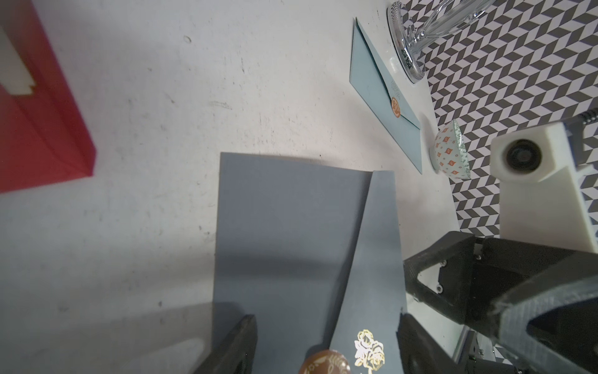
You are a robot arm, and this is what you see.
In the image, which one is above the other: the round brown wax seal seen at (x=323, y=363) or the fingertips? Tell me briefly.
The fingertips appear above the round brown wax seal seen at (x=323, y=363) in the image.
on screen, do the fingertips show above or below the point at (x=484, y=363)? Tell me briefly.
The fingertips appear above the point at (x=484, y=363) in the image.
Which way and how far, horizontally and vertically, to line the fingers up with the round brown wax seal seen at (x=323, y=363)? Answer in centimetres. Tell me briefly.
0 centimetres to the right and 2 centimetres down, roughly.
